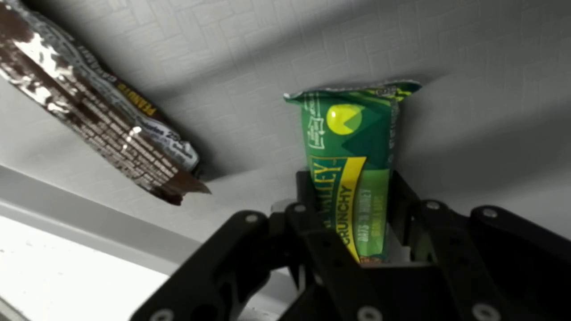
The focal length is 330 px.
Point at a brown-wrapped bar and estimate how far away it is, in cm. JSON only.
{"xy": [102, 117], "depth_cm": 13.2}
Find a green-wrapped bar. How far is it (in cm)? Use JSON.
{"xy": [350, 151], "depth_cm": 14.2}
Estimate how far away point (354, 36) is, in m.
0.14
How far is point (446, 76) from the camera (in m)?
0.15
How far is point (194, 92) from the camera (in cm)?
15.6
